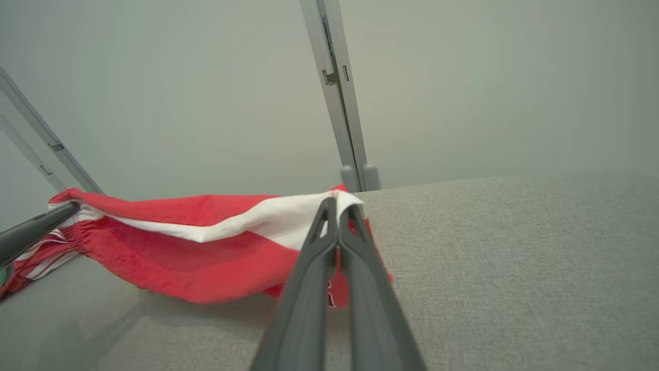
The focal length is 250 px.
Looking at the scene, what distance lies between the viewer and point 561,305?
0.193m

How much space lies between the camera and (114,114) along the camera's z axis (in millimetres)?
769

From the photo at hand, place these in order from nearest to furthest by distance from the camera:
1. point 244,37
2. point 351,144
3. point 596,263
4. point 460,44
point 596,263 → point 460,44 → point 244,37 → point 351,144

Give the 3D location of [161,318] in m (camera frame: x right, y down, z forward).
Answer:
(-0.182, 0.144, 0.271)

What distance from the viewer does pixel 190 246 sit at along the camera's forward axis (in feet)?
0.688

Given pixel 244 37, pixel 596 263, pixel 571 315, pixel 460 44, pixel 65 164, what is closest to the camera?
pixel 571 315

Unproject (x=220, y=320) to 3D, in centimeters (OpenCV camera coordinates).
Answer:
(-10.9, 13.4, 25.1)

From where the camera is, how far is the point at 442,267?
0.245 metres

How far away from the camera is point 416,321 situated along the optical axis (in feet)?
0.686

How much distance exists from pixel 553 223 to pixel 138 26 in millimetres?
903

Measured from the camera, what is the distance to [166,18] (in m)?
0.588

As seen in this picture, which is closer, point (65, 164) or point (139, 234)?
point (139, 234)

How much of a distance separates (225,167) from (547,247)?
801 mm

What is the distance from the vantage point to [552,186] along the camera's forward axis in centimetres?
31.1

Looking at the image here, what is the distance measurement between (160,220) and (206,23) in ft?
1.891

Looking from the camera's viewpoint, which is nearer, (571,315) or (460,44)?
(571,315)

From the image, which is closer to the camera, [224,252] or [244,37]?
[224,252]

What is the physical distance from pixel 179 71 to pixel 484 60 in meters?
0.733

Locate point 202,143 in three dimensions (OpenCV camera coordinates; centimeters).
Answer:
(-39.1, -13.1, 77.6)

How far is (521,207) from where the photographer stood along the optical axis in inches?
11.38

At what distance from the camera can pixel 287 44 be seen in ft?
1.900

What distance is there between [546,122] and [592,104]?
0.088 metres

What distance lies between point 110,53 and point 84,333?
72.2cm
